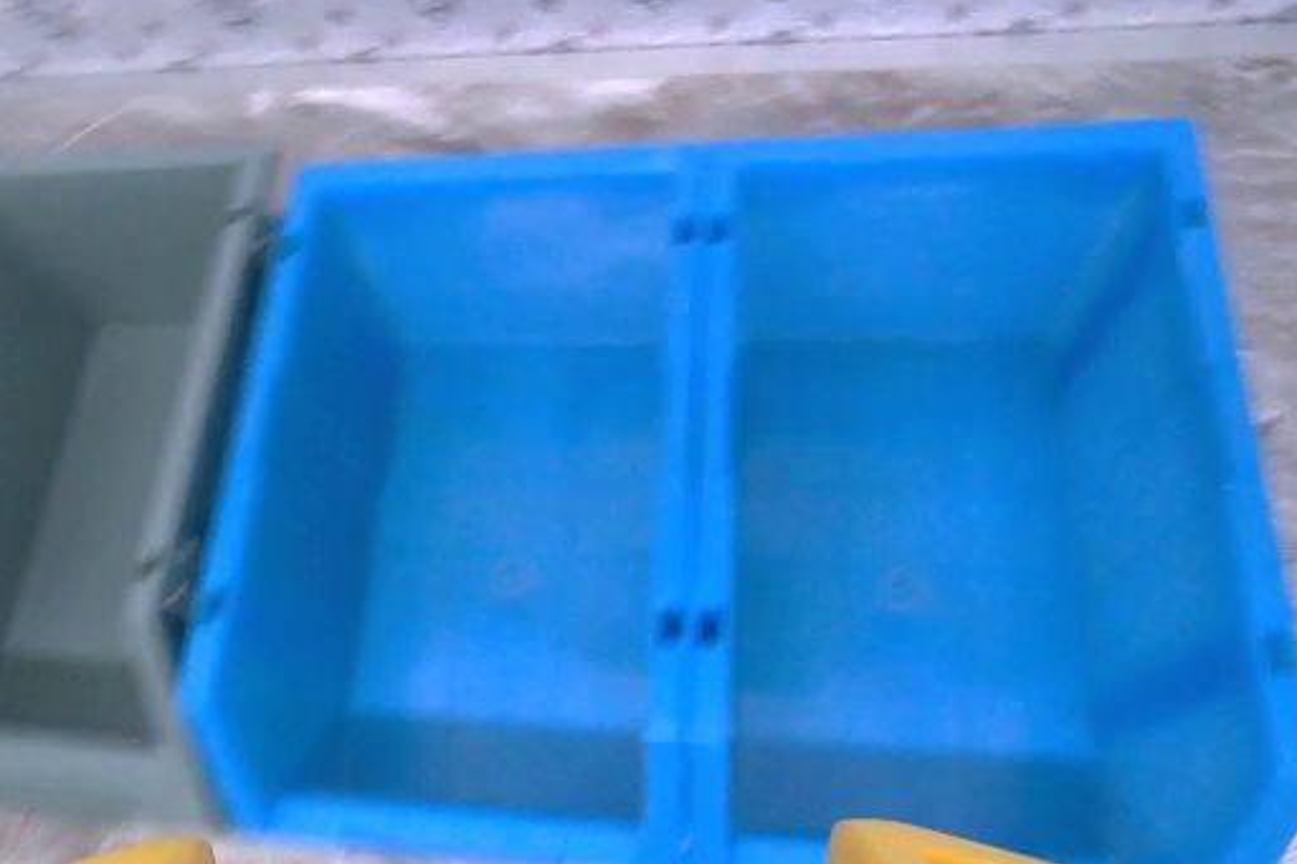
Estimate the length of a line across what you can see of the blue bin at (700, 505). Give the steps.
True span ≈ 30.1 cm
Edges: (228, 465), (1268, 520)
Apparent span = √((1268 − 228)² + (520 − 465)²) = 1041 px
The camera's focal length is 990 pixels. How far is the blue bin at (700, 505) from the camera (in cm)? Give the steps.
Depth = focal length × true span / apparent span = 990 × 30.1 / 1041 = 28.6 cm
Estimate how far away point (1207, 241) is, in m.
0.292
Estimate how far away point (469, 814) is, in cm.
32.4
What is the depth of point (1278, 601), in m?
0.252
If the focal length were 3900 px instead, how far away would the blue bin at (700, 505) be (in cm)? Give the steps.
Depth = focal length × true span / apparent span = 3900 × 30.1 / 1041 = 112.8 cm
